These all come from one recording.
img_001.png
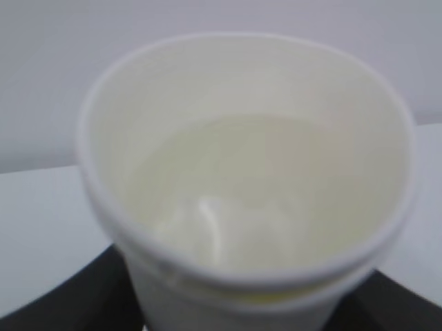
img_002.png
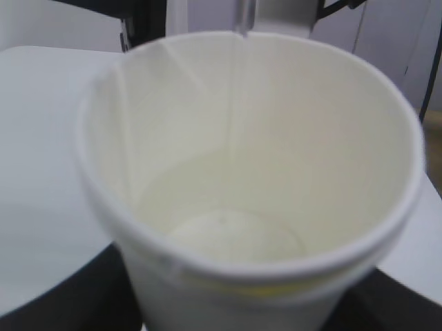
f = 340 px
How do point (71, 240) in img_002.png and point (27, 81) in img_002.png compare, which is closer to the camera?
Point (71, 240) in img_002.png.
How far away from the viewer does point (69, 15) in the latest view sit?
~20.5in.
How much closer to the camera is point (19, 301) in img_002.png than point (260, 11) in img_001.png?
3.2in.
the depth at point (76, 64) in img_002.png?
~19.1in.
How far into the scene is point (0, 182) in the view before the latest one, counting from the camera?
~11.4in.
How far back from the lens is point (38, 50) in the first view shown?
~10.5in.
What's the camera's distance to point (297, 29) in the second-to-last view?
~11.0in.
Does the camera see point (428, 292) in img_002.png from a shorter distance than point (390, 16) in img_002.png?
Yep.
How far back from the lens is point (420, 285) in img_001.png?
~7.5in.
